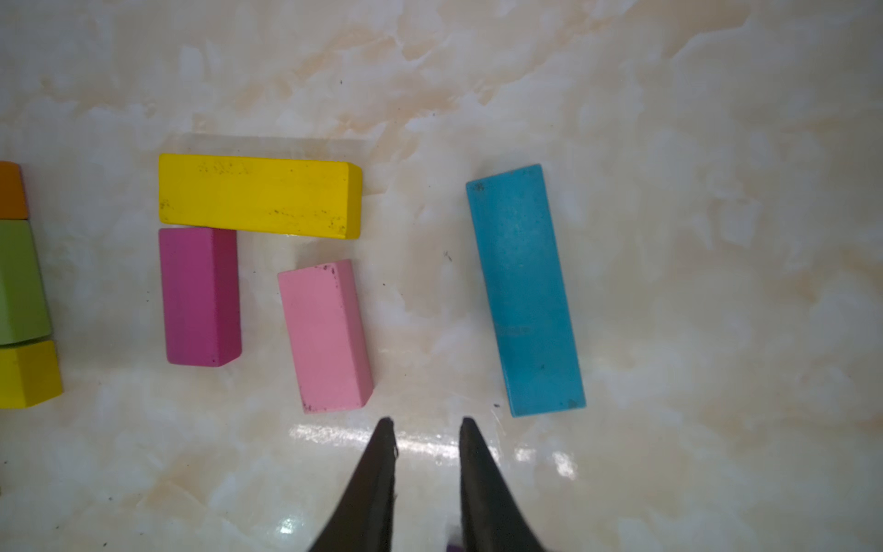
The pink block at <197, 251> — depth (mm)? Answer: About 141 mm from the camera.
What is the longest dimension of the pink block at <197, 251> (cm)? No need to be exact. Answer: I'd say 6 cm.
